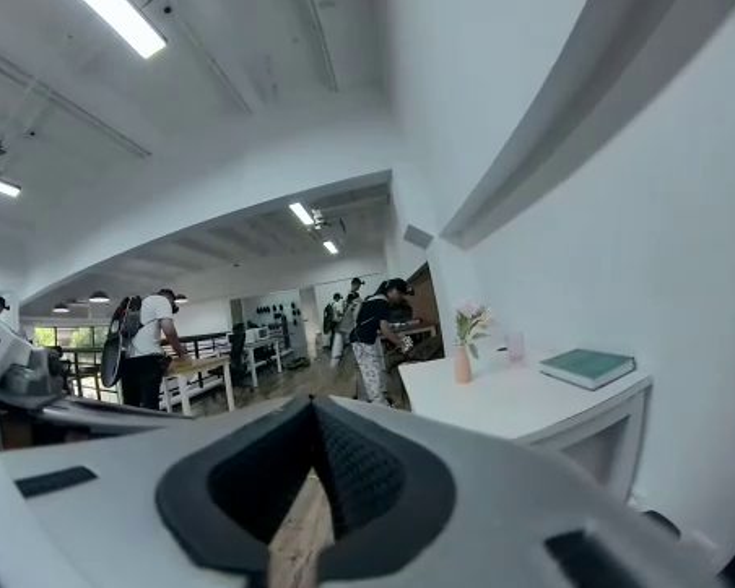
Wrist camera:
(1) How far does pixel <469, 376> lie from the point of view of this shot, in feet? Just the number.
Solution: 2.8
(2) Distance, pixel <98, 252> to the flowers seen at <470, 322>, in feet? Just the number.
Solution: 13.3
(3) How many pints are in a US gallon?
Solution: Eight pints.
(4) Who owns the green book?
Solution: Can't tell from the photo.
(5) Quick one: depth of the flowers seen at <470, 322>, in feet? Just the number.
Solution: 2.7
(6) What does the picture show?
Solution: A wide-angle view from a gripper in a white-walled room, with people wearing caps and backpacks working at tables and a white table nearby holding a book and a vase of flowers.
